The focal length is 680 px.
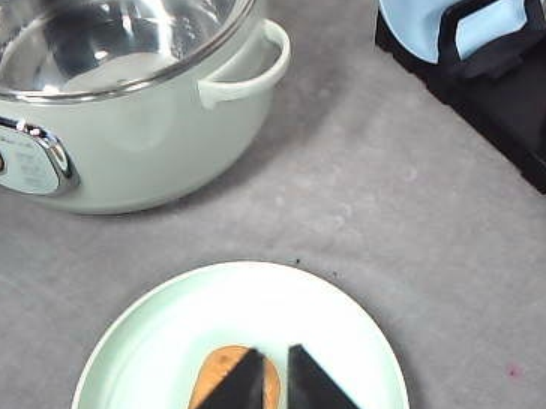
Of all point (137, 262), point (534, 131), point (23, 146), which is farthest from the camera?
point (534, 131)

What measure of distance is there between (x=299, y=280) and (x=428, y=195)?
13.0 cm

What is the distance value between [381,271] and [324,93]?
0.585ft

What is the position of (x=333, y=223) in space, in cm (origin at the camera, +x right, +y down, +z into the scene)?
(4.5, 1.5, 50.4)

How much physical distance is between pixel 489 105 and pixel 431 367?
0.226m

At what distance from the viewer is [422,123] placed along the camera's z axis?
557 millimetres

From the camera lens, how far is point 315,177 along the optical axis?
0.530 meters

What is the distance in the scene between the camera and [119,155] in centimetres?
43.8

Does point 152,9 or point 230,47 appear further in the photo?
point 152,9

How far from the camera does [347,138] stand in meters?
0.551

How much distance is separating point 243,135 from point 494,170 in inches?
7.75

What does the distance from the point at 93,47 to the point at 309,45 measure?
0.190m

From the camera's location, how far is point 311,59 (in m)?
0.607

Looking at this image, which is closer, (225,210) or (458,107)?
(225,210)

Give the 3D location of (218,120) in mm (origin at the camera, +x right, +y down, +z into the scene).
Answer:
(-37, -57, 457)

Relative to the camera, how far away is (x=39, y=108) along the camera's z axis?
40.7cm

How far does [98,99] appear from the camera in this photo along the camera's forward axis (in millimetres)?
403

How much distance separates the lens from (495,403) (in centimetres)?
42.3

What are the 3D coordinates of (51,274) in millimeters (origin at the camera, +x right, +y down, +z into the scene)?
(-159, 51, 489)

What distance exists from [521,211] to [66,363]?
34.0cm

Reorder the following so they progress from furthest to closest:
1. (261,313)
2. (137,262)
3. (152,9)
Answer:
(152,9) > (137,262) > (261,313)

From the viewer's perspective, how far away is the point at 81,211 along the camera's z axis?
0.493m

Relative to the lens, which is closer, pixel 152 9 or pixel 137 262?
pixel 137 262
